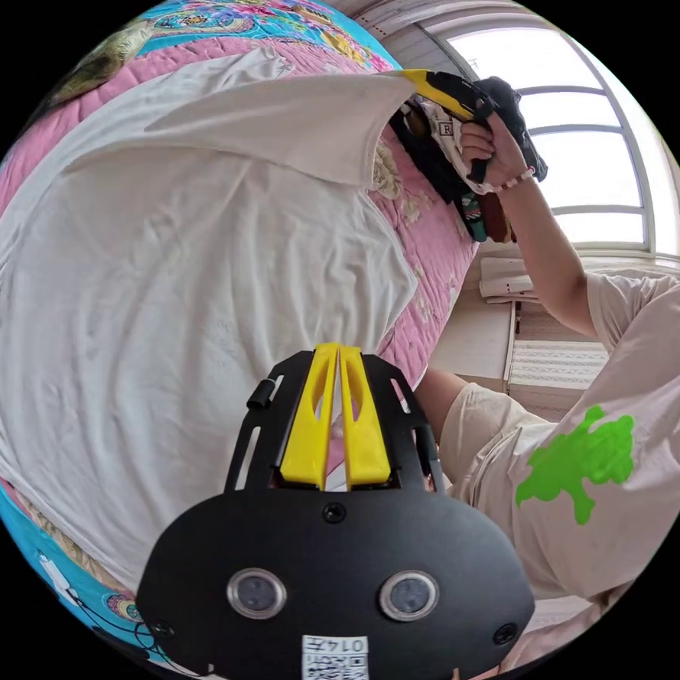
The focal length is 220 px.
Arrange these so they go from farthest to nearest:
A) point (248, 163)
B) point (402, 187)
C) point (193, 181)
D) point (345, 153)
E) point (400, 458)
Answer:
point (402, 187), point (345, 153), point (248, 163), point (193, 181), point (400, 458)

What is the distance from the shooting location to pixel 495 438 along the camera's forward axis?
37.5 cm

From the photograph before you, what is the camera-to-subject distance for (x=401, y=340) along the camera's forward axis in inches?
15.26

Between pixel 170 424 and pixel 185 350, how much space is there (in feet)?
0.229

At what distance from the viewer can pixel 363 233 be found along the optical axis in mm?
321

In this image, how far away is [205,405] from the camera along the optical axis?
0.558 ft

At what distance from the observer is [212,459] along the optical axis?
0.169 m

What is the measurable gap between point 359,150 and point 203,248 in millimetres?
369

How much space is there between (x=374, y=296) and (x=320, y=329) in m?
0.118

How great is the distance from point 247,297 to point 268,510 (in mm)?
192

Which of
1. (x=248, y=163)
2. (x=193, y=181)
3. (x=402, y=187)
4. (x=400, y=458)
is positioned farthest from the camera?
(x=402, y=187)

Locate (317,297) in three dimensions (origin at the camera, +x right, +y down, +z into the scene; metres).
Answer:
(-0.027, -0.052, 0.261)

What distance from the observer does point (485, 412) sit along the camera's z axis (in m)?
0.433

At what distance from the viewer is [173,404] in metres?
0.151

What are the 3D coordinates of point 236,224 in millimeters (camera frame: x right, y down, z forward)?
(-106, -118, 188)

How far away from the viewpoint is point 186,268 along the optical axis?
0.159 m

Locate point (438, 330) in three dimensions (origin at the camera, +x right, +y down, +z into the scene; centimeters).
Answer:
(25.7, -2.7, 52.7)

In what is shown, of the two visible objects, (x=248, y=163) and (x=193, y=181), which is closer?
(x=193, y=181)

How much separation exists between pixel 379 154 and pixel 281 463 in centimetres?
55.3

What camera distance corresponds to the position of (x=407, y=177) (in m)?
0.431

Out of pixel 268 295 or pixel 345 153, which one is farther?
pixel 345 153

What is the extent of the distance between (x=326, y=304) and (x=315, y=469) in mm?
225

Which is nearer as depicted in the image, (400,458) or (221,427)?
(400,458)
